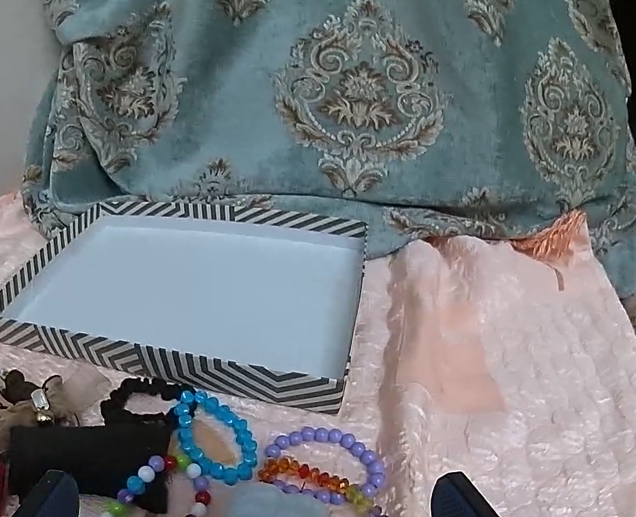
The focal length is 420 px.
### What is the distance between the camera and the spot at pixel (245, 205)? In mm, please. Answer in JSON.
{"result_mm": 500}

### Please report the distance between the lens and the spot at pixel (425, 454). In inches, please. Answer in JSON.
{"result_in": 9.2}

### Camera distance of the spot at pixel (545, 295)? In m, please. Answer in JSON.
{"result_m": 0.426}

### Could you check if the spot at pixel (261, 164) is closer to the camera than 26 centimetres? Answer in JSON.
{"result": false}

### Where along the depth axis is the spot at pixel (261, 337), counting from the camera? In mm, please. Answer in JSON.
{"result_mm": 334}

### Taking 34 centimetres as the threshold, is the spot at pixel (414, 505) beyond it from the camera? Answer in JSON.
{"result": false}

